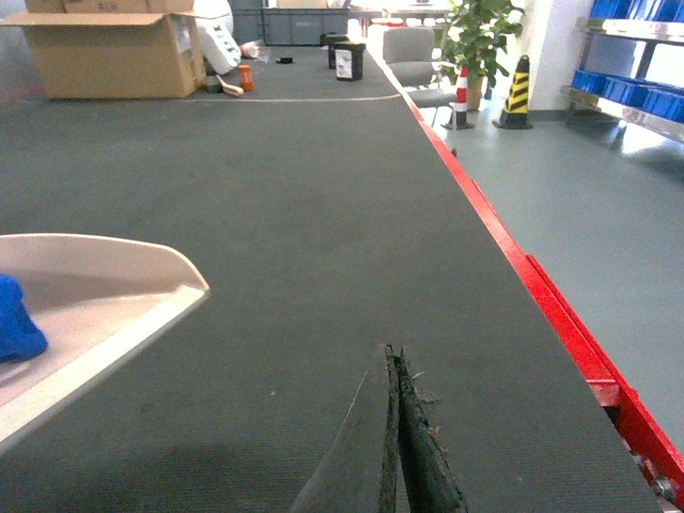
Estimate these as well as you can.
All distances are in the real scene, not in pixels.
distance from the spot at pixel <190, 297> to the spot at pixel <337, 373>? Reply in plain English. Between the spot at pixel <190, 297> and the spot at pixel <337, 373>, the distance is 17.5cm.
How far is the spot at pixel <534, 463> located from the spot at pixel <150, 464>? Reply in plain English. The spot at pixel <150, 464> lies at a distance from the spot at pixel <534, 463> of about 29.2cm.
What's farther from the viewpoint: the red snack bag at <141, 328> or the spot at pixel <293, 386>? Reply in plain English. I can't see the red snack bag here.
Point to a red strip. <534, 290>
